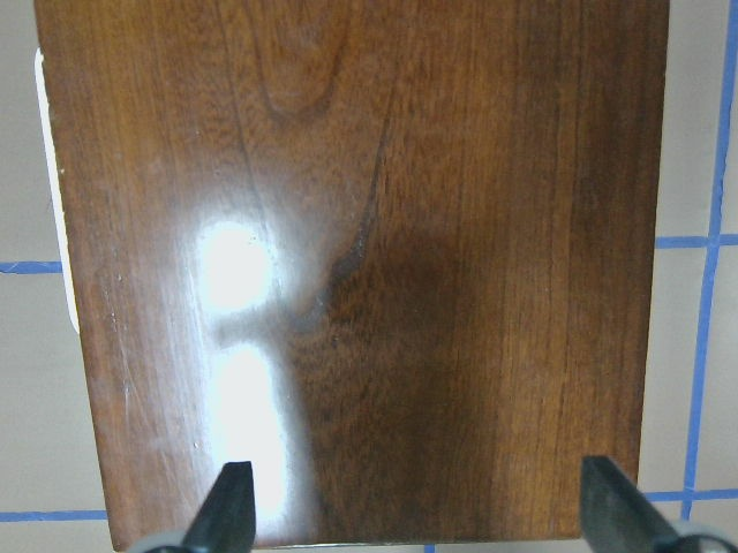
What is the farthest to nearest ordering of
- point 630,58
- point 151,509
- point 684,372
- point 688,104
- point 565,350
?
1. point 684,372
2. point 688,104
3. point 151,509
4. point 565,350
5. point 630,58

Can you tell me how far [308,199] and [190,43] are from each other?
78mm

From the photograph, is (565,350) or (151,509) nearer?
(565,350)

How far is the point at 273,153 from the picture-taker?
225mm

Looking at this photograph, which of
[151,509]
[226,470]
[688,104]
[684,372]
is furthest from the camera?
[684,372]

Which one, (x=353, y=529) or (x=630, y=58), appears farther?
(x=353, y=529)

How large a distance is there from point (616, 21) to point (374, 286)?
14.4 cm

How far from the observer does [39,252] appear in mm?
456

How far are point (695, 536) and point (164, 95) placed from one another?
0.228m

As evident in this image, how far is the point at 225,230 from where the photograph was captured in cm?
23.2

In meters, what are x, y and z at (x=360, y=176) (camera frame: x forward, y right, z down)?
(0.227, -0.008, -0.041)

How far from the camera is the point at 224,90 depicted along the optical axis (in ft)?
0.724

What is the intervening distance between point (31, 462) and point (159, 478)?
0.339 metres

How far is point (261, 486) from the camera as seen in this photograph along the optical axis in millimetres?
256

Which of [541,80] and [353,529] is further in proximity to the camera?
[353,529]

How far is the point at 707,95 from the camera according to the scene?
430mm

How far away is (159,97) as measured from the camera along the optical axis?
0.726 ft

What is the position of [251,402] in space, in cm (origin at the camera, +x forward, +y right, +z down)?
(24.7, -5.8, 5.8)

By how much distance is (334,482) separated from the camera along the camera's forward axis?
256mm

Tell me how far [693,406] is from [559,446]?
33.2 centimetres

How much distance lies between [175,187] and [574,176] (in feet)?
0.549

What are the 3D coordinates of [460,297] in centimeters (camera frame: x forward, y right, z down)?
(23.6, 3.6, 1.0)

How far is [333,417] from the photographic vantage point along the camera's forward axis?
0.814 feet
